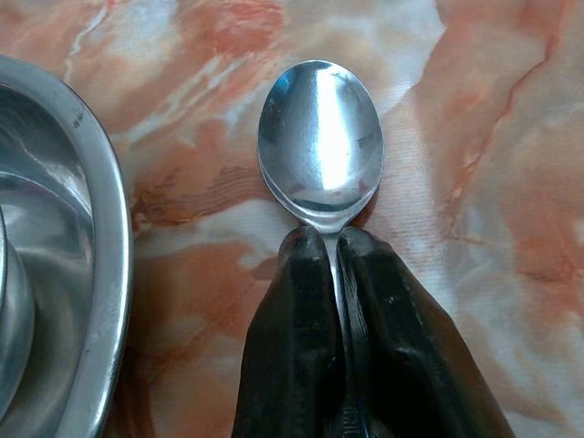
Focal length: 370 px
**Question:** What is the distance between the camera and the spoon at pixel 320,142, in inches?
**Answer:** approx. 4.8 in

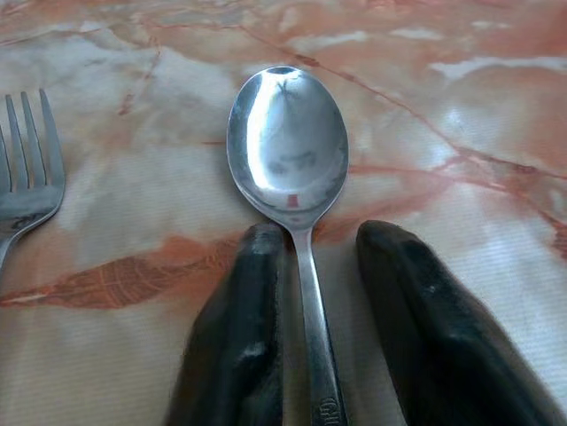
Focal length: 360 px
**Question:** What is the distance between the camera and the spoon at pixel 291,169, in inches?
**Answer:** approx. 5.1 in

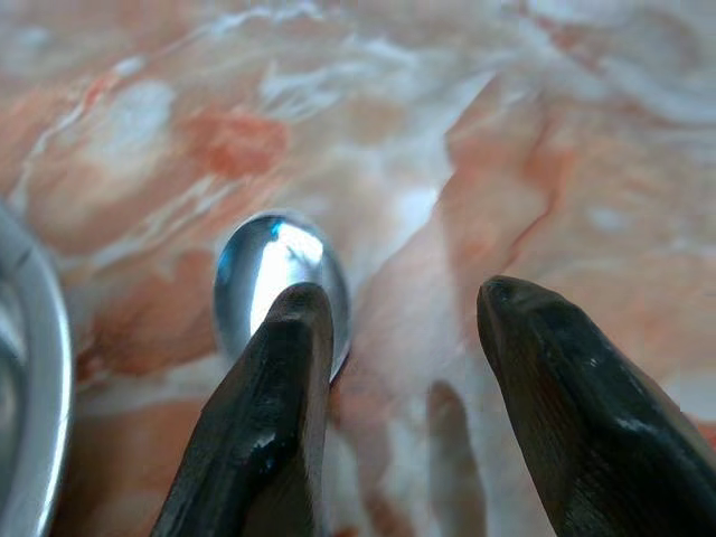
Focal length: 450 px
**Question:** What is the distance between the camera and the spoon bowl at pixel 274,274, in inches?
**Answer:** approx. 5.2 in

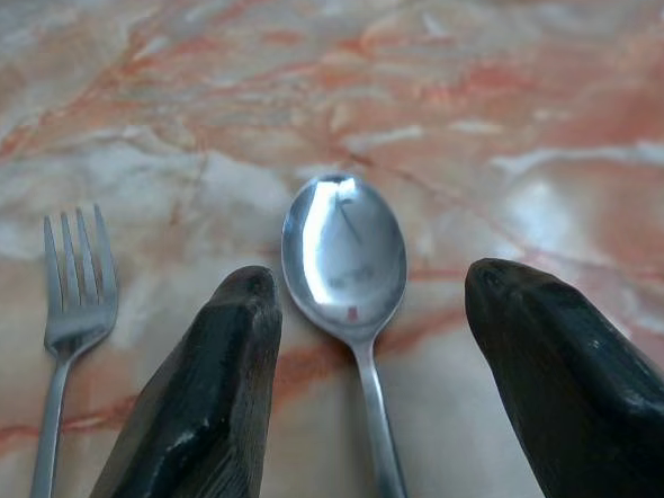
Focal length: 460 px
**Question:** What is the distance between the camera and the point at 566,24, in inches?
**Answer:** approx. 10.0 in

